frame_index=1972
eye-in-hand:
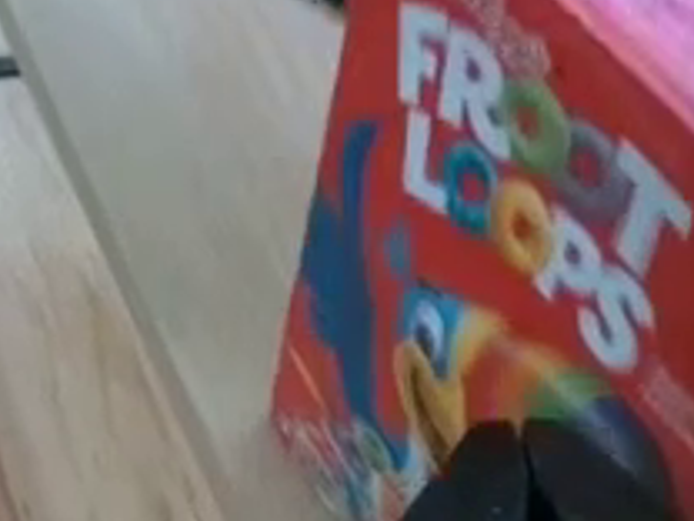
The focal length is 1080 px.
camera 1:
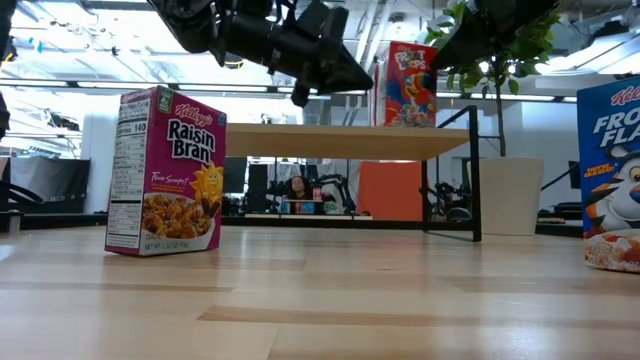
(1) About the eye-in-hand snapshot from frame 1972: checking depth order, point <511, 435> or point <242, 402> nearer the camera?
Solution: point <511, 435>
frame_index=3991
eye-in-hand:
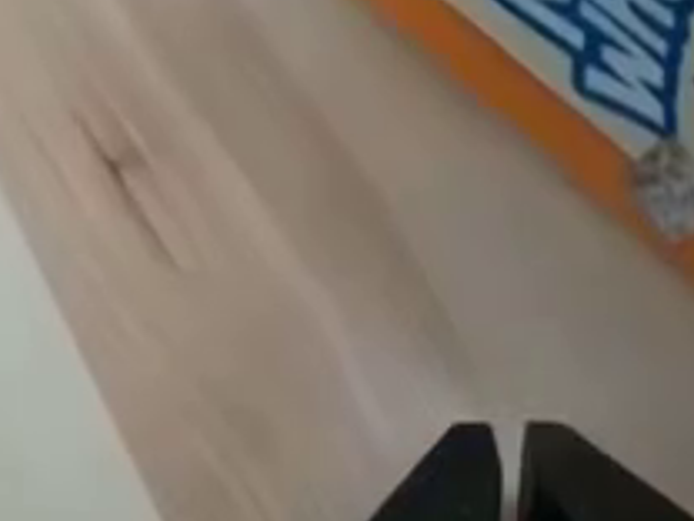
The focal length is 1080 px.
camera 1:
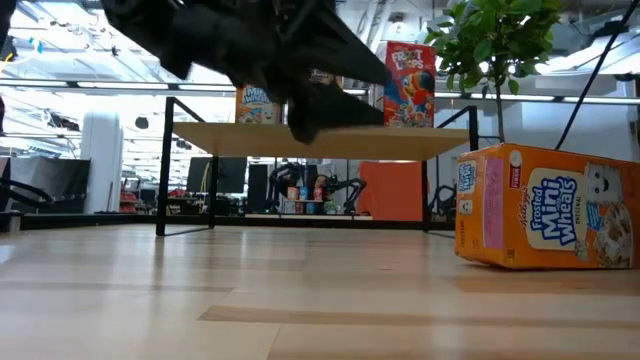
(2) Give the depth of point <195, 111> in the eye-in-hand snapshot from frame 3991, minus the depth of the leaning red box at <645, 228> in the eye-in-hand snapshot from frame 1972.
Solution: 1.3 inches
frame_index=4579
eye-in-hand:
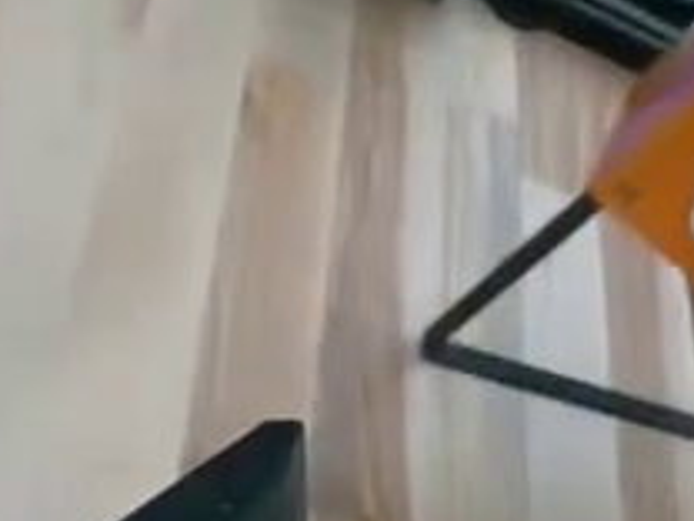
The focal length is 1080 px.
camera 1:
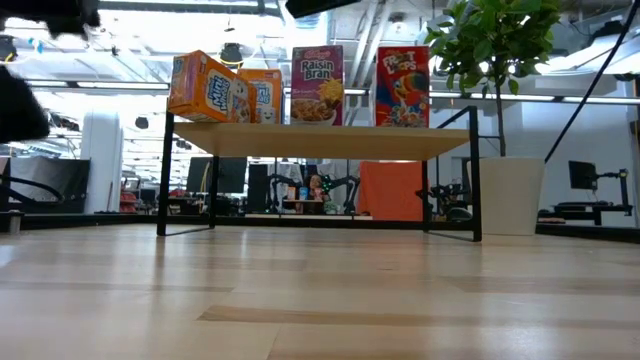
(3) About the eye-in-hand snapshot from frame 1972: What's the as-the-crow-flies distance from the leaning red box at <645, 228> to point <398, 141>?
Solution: 1.6 inches
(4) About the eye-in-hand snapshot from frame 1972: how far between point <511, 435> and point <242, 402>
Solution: 4.4 inches
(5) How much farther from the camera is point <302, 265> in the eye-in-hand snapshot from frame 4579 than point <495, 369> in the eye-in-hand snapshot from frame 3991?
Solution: 11.1 inches
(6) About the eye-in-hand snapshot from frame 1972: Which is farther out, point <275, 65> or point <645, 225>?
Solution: point <275, 65>
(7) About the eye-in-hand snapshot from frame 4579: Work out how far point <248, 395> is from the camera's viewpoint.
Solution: 14.4 inches
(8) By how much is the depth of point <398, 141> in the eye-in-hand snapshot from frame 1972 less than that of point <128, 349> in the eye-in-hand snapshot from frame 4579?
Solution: 8.5 inches
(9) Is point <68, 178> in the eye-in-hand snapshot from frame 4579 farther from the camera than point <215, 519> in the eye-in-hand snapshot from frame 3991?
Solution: yes
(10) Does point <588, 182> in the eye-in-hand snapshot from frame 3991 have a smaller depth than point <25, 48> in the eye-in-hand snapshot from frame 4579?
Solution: yes
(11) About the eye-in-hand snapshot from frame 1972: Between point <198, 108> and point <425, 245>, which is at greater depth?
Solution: point <198, 108>
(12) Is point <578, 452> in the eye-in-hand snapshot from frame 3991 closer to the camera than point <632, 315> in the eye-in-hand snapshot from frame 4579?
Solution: yes
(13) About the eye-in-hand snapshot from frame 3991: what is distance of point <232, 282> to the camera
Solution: 5.1 inches
